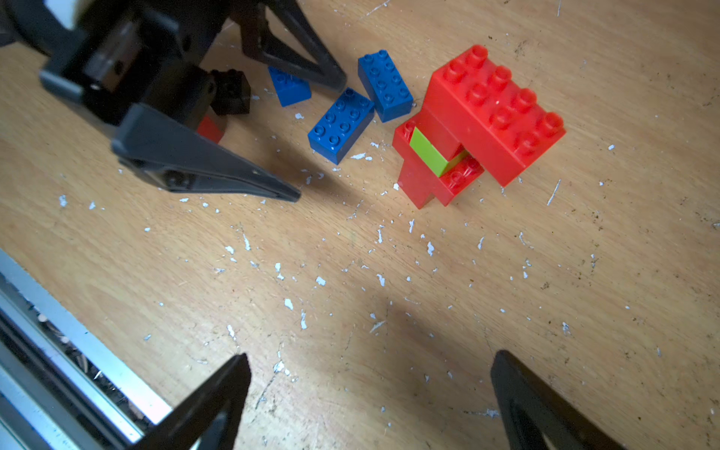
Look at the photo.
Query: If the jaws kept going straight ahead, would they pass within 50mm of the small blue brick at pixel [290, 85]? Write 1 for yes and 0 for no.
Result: 0
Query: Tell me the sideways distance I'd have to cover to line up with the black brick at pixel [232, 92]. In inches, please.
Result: left 4.9in
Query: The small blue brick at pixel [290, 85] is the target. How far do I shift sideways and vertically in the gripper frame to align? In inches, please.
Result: left 2.8in, then up 3.6in
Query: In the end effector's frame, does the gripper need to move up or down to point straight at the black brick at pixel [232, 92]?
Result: up
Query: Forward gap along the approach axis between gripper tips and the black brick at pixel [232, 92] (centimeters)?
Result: around 19.3cm
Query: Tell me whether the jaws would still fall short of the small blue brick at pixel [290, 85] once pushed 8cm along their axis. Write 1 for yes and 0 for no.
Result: 1
